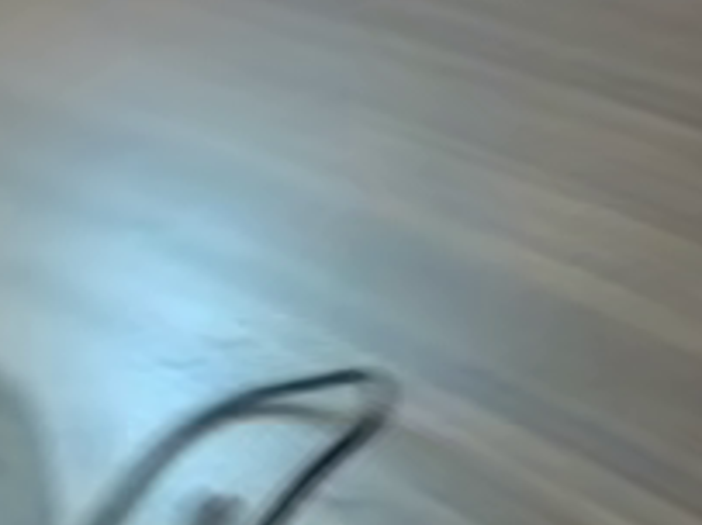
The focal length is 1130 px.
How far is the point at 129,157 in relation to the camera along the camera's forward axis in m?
0.549

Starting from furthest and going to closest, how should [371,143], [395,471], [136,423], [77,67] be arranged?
[77,67] → [371,143] → [136,423] → [395,471]

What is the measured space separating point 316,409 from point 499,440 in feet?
0.241

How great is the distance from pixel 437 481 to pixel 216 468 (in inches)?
3.60

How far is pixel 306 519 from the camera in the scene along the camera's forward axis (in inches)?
17.34

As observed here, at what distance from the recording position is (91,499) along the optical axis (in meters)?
0.470

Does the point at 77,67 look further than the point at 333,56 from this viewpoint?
Yes

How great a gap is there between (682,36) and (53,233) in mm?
287

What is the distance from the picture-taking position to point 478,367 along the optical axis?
452mm

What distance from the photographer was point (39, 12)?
2.020 ft

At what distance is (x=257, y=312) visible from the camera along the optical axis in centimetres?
48.9

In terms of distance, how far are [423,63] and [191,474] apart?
8.23 inches

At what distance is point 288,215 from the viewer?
0.508 meters

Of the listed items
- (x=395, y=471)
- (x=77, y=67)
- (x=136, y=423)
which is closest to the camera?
(x=395, y=471)

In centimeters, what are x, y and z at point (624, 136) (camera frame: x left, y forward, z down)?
(-10.4, 48.0, -4.8)

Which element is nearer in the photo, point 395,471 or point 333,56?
point 395,471

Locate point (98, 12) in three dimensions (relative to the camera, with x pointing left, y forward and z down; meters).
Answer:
(0.135, 0.601, -0.134)

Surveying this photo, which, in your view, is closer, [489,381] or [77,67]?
[489,381]

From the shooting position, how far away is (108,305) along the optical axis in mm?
513

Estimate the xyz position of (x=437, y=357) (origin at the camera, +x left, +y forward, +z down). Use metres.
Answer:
(-0.032, 0.458, 0.038)

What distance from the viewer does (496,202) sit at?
0.483 meters

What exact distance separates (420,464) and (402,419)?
0.065 feet

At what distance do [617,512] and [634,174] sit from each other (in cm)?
13.6
